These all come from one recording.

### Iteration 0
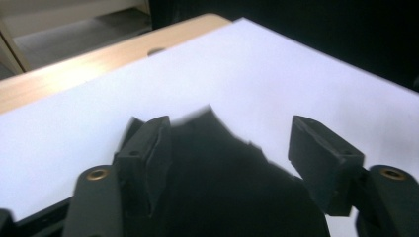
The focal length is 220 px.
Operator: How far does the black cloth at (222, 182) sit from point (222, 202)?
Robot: Roughly 2.2 cm
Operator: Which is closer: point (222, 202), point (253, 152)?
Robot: Point (222, 202)

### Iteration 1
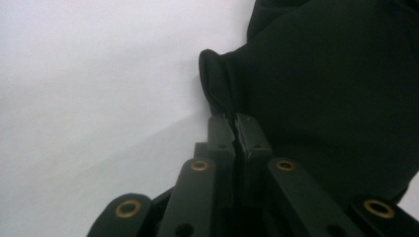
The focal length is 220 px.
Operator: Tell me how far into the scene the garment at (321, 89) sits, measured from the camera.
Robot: Roughly 11.3 cm
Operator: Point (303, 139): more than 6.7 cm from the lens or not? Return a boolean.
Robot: True

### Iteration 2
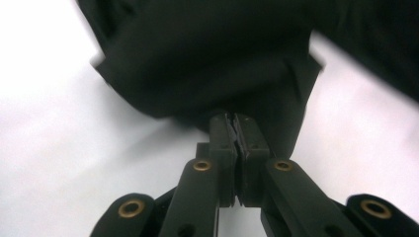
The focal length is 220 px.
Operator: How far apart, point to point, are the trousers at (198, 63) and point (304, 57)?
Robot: Roughly 10.2 cm
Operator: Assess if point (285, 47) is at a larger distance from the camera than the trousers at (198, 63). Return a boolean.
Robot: True
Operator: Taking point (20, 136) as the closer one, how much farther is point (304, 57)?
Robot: Roughly 5.7 cm

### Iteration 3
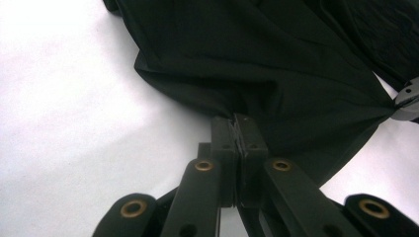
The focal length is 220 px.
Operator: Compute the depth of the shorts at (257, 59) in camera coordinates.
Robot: Roughly 14.4 cm

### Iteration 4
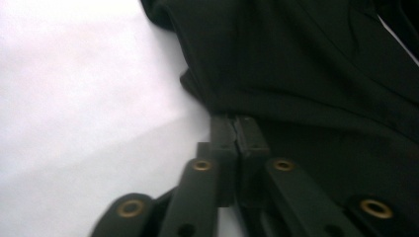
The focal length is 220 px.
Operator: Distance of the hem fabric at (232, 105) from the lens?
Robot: Roughly 10.3 cm
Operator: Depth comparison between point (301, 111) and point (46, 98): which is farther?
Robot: Point (301, 111)
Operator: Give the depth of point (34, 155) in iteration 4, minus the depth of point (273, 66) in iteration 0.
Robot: -30.9 cm

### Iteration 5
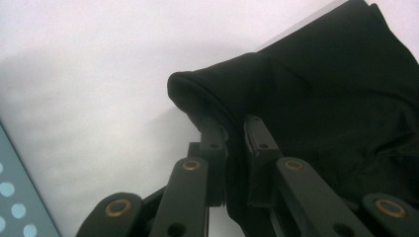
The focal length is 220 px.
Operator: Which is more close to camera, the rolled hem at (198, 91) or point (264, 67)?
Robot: The rolled hem at (198, 91)
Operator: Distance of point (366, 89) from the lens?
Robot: Roughly 17.6 cm
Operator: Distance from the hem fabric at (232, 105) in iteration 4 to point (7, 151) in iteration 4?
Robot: Roughly 9.9 cm
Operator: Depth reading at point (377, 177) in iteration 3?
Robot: Roughly 16.5 cm
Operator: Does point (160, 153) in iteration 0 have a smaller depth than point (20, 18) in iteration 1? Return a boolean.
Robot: True
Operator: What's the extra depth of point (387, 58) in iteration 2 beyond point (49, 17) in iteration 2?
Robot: Roughly 3.9 cm
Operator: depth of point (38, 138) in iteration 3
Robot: Roughly 10.6 cm
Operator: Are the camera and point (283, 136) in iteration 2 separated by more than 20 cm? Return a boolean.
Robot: False
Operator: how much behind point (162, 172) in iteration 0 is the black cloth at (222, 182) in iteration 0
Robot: Roughly 13.6 cm
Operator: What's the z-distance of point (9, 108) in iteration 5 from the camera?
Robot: Roughly 14.8 cm
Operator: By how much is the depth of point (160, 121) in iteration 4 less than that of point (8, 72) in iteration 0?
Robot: 111.7 cm
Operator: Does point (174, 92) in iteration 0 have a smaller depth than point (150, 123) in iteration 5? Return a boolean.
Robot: False
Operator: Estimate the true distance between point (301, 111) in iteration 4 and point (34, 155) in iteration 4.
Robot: Roughly 13.3 cm
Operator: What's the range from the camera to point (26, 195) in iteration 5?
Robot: Roughly 13.8 cm
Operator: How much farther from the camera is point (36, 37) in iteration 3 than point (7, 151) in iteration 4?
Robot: 3.4 cm
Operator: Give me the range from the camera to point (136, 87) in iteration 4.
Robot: Roughly 11.3 cm
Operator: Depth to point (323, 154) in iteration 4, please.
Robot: Roughly 11.5 cm
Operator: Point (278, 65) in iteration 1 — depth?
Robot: Roughly 11.4 cm
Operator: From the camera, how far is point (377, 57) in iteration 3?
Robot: Roughly 21.5 cm
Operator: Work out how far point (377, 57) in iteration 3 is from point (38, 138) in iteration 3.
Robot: Roughly 28.6 cm
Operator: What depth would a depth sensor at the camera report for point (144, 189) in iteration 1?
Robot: Roughly 9.7 cm
